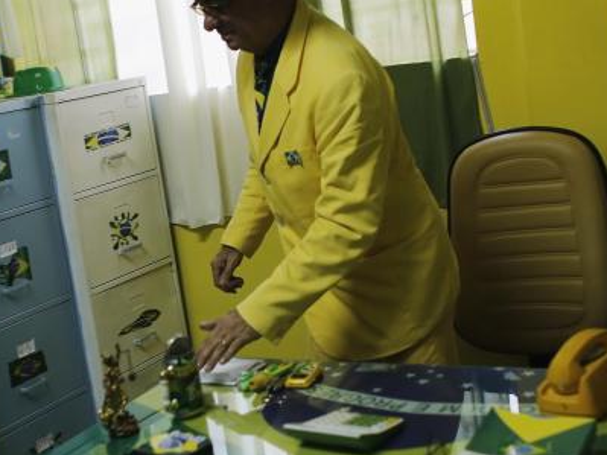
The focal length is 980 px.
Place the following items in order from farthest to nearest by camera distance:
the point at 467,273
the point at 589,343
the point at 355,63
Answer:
the point at 467,273
the point at 355,63
the point at 589,343

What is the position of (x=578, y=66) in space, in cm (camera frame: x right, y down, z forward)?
(83, -49, 298)

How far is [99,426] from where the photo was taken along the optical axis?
1.93 metres

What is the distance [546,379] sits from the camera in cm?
167

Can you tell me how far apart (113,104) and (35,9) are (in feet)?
2.30

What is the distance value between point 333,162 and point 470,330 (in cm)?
120

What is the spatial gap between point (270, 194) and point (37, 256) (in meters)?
1.43

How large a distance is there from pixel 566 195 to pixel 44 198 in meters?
1.75

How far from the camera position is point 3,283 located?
3.25 m

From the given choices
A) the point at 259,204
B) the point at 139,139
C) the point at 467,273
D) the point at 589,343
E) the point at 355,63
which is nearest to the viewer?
the point at 589,343

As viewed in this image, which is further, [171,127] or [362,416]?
[171,127]

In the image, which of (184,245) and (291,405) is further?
(184,245)

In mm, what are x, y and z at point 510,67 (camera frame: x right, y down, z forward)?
(654, -508, 3129)

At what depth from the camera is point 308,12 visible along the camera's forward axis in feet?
7.04

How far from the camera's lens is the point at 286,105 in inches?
82.4

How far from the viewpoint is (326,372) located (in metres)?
2.00

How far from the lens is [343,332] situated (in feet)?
7.29

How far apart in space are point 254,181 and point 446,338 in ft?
1.93

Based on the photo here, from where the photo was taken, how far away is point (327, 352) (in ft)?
7.42

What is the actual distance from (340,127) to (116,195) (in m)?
1.80

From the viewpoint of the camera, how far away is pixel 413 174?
2.21 m

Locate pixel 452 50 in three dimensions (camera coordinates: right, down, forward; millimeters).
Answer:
(478, -569, 3164)

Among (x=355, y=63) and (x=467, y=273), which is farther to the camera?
(x=467, y=273)
